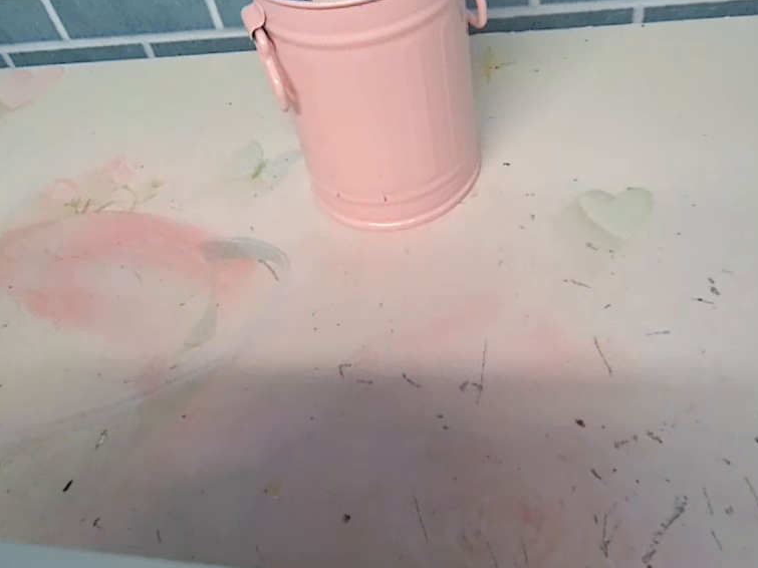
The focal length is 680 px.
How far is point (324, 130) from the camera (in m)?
0.314
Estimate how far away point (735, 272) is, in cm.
30.0
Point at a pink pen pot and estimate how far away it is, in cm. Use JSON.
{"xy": [364, 59], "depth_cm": 28.1}
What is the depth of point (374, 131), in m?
0.308
